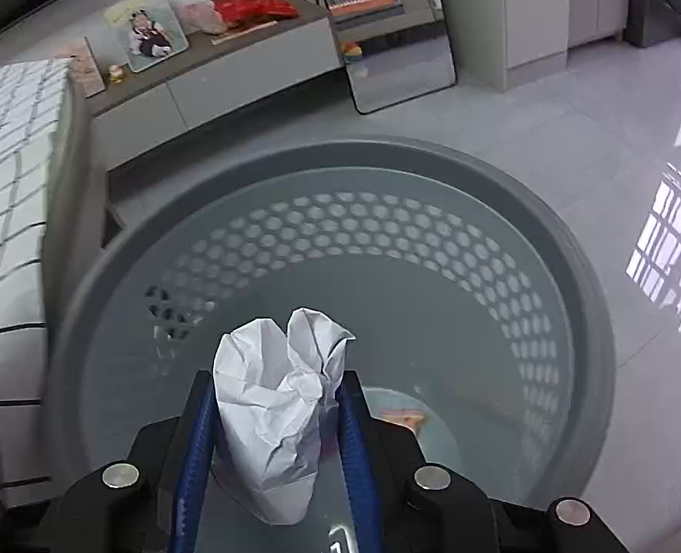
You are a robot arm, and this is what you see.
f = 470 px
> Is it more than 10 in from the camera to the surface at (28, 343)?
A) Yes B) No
B
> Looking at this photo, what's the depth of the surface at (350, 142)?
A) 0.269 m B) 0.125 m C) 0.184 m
A
